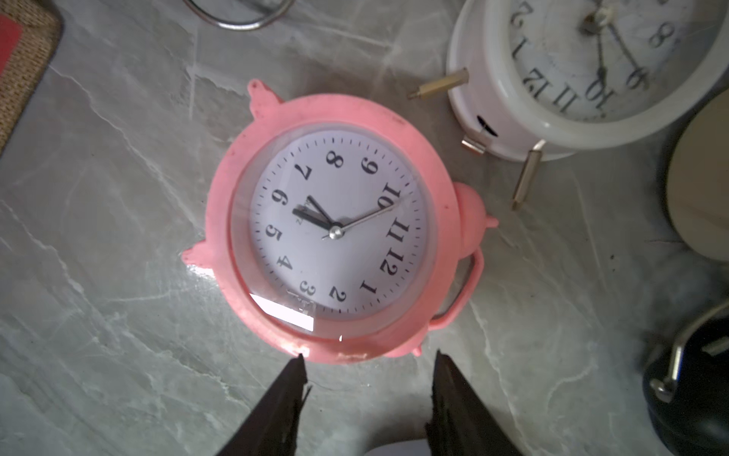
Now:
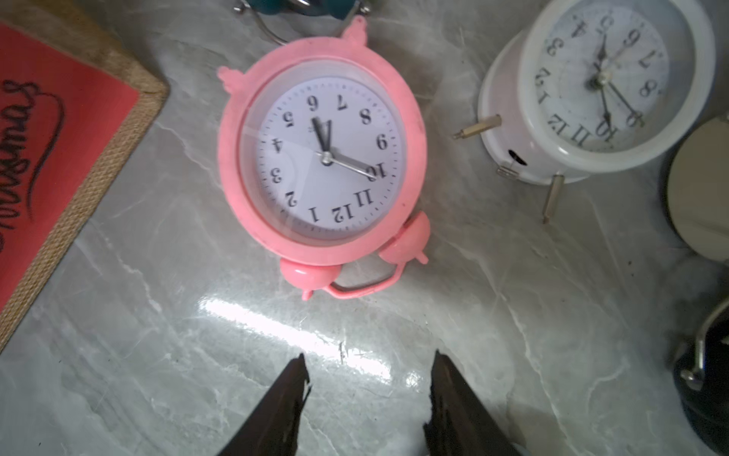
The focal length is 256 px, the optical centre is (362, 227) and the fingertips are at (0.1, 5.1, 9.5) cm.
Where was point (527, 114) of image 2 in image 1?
[496, 73]
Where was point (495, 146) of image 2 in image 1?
[463, 108]
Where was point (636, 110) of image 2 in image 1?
[642, 65]
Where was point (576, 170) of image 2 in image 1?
[557, 145]
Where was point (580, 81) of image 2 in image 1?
[572, 21]
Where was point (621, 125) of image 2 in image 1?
[619, 87]
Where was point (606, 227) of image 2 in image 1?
[590, 214]
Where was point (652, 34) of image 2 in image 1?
out of view
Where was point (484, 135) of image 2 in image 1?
[451, 92]
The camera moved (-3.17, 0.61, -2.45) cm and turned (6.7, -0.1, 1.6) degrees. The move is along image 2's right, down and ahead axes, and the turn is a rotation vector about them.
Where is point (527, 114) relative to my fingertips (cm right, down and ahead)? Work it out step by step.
Same point in image 1: (496, 73)
Lens distortion: small
Corrected for the turn = (496, 73) rotated by (-6.7, 0.1, -1.6) degrees = (485, 108)
Shift in x = 485 - 527 = -42 px
Pixels from centre = 485 - 362 = 123 px
Depth = (focal length * move right - pixels from centre * move ahead) / shift = (256 * (-3.17) - 123 * (-2.45)) / (-42) = (-811.52 - (-301.35)) / (-42) = -510.17 / (-42) = 12.1 cm
Right of the camera ≈ 7.8 cm
Down from the camera ≈ -5.0 cm
Offset = (right, down, depth) - fingertips = (7.8, -5.0, 12.1) - (0.1, 5.1, 9.5) = (7.7, -10.1, 2.6) cm
Would the fingertips close on that exact spot? no
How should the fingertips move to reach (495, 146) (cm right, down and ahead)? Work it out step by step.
Same point in image 1: (463, 108)
Lens distortion: small
Corrected for the turn = (463, 108) rotated by (-6.7, 0.1, -1.6) degrees = (456, 140)
Shift in x = 456 - 495 = -39 px
Pixels from centre = 456 - 362 = 94 px
Depth = (focal length * move right - pixels from centre * move ahead) / shift = (256 * (-3.17) - 94 * (-2.45)) / (-39) = (-811.52 - (-230.3)) / (-39) = -581.22 / (-39) = 14.9 cm
Right of the camera ≈ 7.7 cm
Down from the camera ≈ -4.4 cm
Offset = (right, down, depth) - fingertips = (7.7, -4.4, 14.9) - (0.1, 5.1, 9.5) = (7.6, -9.5, 5.4) cm
Would the fingertips close on that exact spot? no
